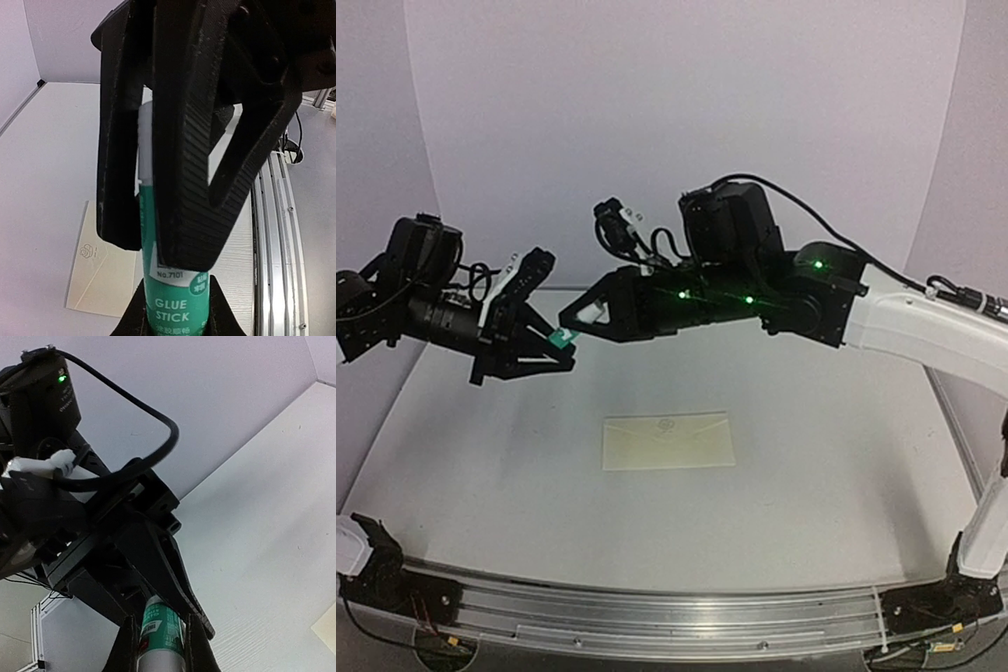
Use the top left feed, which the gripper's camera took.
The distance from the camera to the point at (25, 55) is 0.689 m.
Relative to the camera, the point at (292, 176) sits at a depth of 0.521 m.
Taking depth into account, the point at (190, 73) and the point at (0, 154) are 0.683 m apart.
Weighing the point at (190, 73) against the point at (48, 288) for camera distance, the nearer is the point at (190, 73).
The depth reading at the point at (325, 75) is 0.078 m.
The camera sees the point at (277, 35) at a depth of 0.076 m.
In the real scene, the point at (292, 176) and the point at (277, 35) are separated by 0.519 m, point to point.
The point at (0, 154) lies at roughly 0.548 m from the camera.
